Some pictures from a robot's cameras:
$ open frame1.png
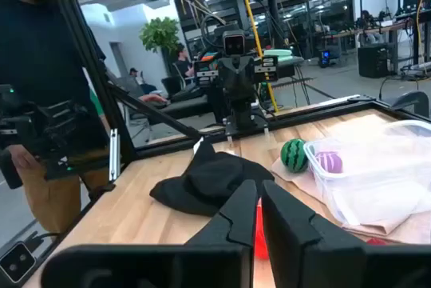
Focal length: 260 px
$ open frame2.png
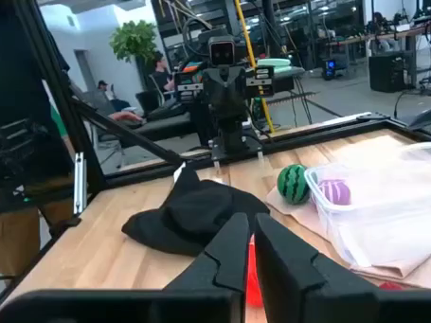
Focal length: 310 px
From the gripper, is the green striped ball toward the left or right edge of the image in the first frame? right
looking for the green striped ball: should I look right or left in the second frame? right
